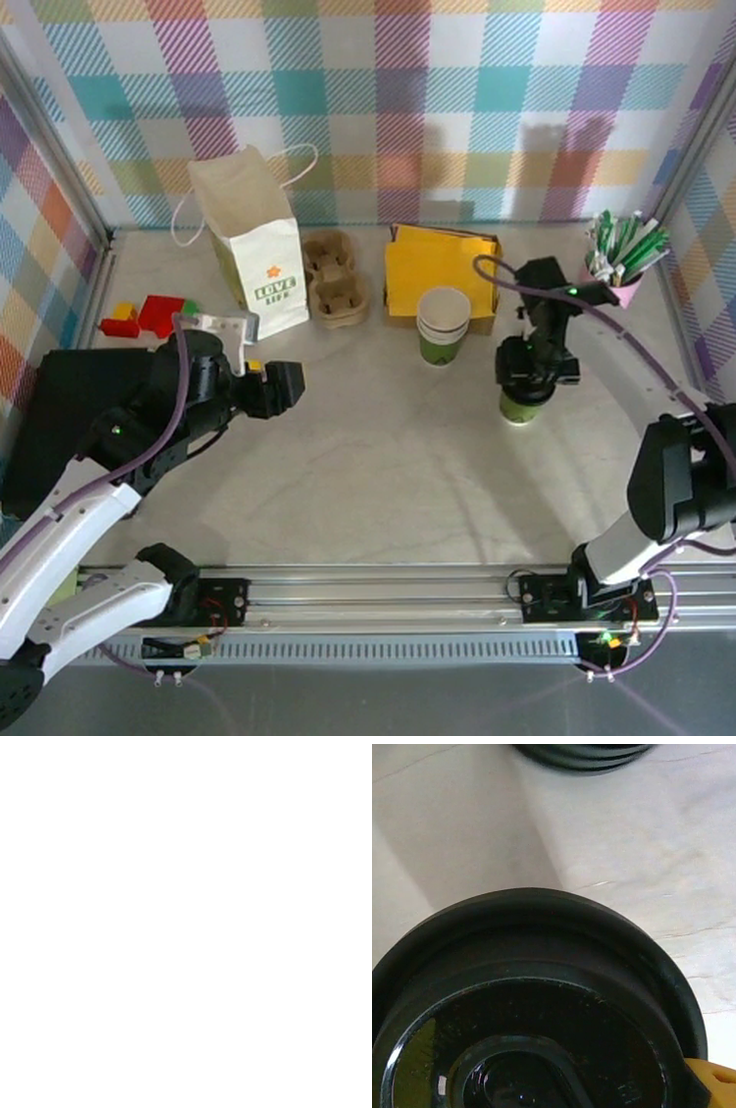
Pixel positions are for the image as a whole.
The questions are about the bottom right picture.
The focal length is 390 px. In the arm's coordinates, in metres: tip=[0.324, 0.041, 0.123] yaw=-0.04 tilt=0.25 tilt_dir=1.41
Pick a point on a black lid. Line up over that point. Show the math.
Black lid: pixel (523, 1037)
Going straight down, the gripper lands at: (529, 1084)
Offset right in the picture: about -0.002 m
Offset up in the picture: about 0.018 m
Picture right, in the arm's axes = (cos(yaw), sin(yaw)) = (cos(-0.04), sin(-0.04)) = (0.999, -0.040)
Picture up, in the arm's axes = (-sin(yaw), cos(yaw)) = (0.040, 0.999)
Move = offset right * picture right + offset up * picture up = -0.002 * (0.999, -0.040) + 0.018 * (0.040, 0.999) = (-0.001, 0.018) m
Goal = tip + move = (0.324, 0.041) + (-0.001, 0.018) = (0.323, 0.059) m
Length of the move = sqrt((-0.001)^2 + 0.018^2) = 0.018 m
Lined up before the move (within 0.02 m)? 0.018 < 0.02, so yes
